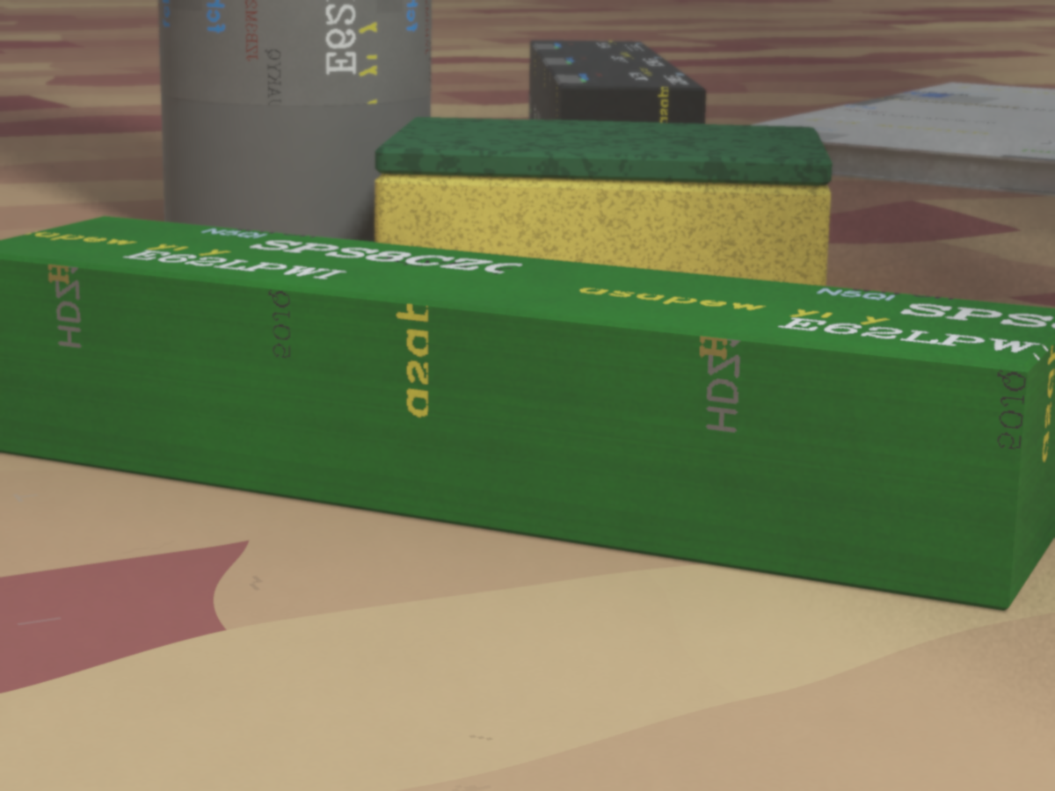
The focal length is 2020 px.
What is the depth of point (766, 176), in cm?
46.3
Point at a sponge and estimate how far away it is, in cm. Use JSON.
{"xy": [612, 193], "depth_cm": 46.7}
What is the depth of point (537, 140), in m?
0.490
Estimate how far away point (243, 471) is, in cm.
33.1
